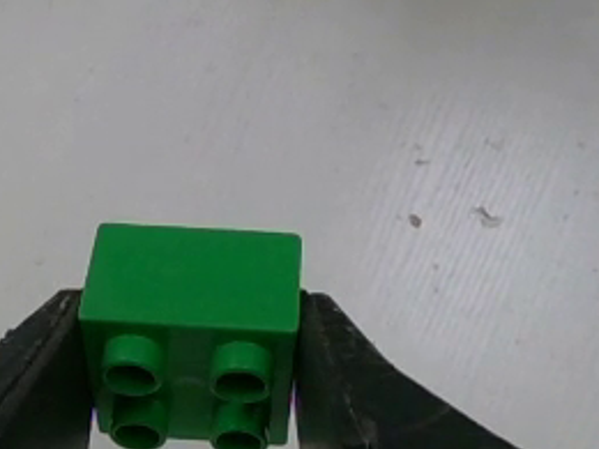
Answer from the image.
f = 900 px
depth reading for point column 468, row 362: 0.343 meters.
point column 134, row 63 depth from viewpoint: 0.427 meters.
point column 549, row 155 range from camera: 0.356 meters.
